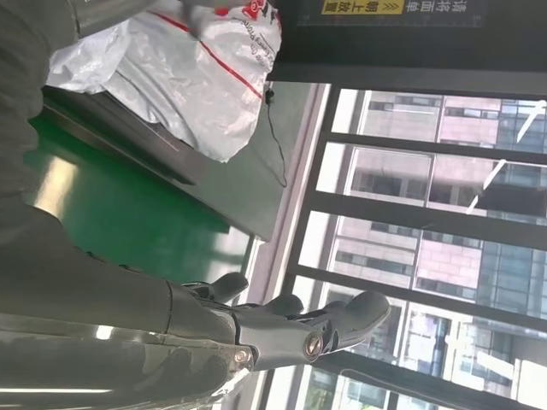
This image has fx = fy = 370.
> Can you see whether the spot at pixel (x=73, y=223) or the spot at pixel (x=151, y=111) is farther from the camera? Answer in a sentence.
Given the spot at pixel (x=73, y=223) and the spot at pixel (x=151, y=111), the farther one from the lens is the spot at pixel (x=73, y=223).
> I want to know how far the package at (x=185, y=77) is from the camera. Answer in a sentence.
In this image, the depth of the package at (x=185, y=77) is roughly 30.3 cm.
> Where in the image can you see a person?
This photo doesn't show any person.
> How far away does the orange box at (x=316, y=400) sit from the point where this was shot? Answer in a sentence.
I can't see the orange box here.
